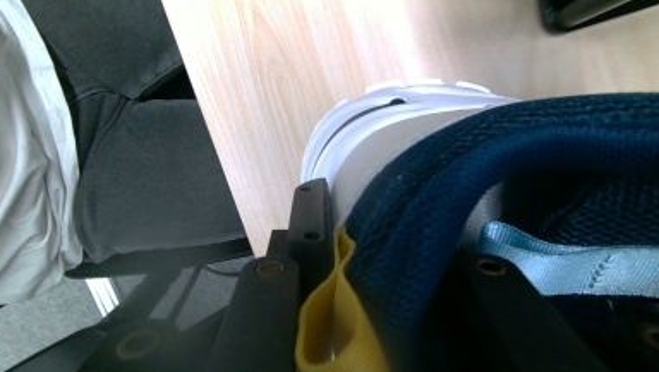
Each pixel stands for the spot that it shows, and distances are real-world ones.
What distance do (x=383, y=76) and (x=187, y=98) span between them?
30.7 centimetres

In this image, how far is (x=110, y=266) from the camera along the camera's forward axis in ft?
1.745

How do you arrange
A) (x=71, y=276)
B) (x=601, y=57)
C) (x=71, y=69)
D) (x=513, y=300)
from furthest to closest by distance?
(x=71, y=276) → (x=71, y=69) → (x=601, y=57) → (x=513, y=300)

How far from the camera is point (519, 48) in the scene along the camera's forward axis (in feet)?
0.868

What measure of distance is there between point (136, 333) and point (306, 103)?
25.1 centimetres

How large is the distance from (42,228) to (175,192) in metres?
0.150

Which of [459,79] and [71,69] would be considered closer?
[459,79]

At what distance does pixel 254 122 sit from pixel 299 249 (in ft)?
0.780

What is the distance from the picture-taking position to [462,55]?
271 millimetres

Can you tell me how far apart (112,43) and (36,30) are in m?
0.069

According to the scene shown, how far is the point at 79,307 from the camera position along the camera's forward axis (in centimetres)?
117.3

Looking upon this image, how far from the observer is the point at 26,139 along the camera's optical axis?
381 millimetres

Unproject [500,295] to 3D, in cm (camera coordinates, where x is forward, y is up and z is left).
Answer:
(6.6, -1.9, -3.0)

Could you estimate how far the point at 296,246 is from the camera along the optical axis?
0.275ft

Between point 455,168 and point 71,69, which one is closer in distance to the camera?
point 455,168

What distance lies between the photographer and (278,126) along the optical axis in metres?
0.303

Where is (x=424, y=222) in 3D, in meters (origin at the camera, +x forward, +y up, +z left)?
(0.075, -0.007, -0.019)

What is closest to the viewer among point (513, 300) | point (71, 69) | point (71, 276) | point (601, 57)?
point (513, 300)

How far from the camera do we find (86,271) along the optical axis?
53.7cm

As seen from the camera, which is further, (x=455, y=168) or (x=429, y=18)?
(x=429, y=18)

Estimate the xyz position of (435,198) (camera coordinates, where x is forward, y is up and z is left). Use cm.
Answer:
(7.6, -0.2, -2.1)

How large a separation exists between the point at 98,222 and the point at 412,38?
397 mm

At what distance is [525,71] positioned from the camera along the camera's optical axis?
26.7cm
